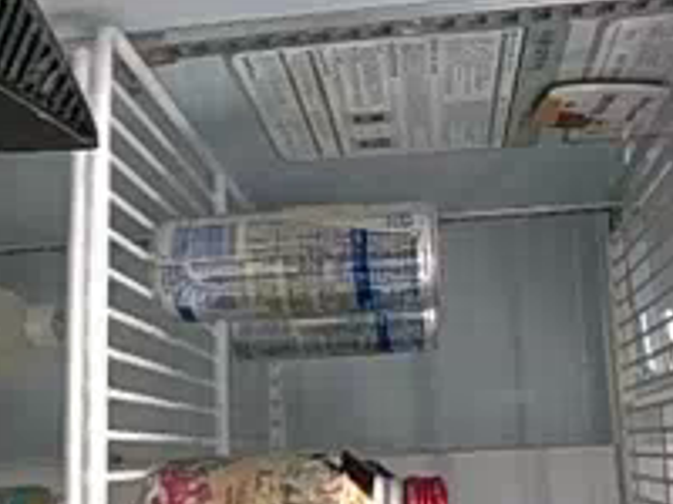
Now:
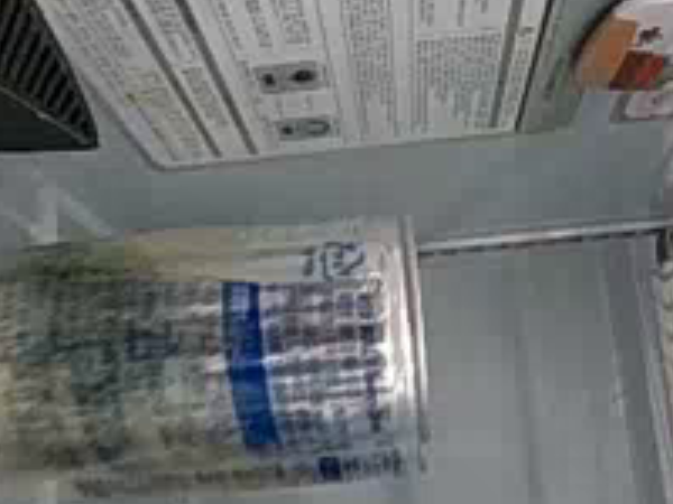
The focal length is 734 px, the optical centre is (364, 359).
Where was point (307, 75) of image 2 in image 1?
[380, 117]
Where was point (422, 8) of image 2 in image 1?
[446, 89]
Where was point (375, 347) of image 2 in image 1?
[416, 260]
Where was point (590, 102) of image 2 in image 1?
[546, 133]
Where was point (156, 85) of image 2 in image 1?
[295, 118]
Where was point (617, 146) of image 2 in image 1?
[570, 156]
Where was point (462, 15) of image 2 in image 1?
[467, 92]
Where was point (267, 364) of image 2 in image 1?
[369, 266]
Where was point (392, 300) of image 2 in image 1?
[424, 239]
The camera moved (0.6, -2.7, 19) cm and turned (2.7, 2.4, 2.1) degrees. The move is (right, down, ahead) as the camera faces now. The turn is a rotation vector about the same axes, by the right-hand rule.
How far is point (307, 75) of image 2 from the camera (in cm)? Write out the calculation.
Same point in image 1: (380, 117)
Lens distortion: small
Corrected for the turn = (380, 117) rotated by (-2.7, -2.4, -2.1) degrees = (341, 155)
Shift in y = 155 - 75 = 80 px
Pixels from centre = 155 - 359 = -204 px
Depth = (focal length * move down - pixels from centre * move ahead) / shift = (734 * (-2.7) - (-204) * 19) / 80 = (-1981.8 - (-3876)) / 80 = 1894.2 / 80 = 23.7 cm
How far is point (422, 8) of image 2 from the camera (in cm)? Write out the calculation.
Same point in image 1: (446, 89)
Lens distortion: small
Corrected for the turn = (446, 89) rotated by (-2.7, -2.4, -2.1) degrees = (405, 126)
Shift in y = 126 - 8 = 118 px
Pixels from centre = 126 - 359 = -233 px
Depth = (focal length * move down - pixels from centre * move ahead) / shift = (734 * (-2.7) - (-233) * 19) / 118 = (-1981.8 - (-4427)) / 118 = 2445.2 / 118 = 20.7 cm
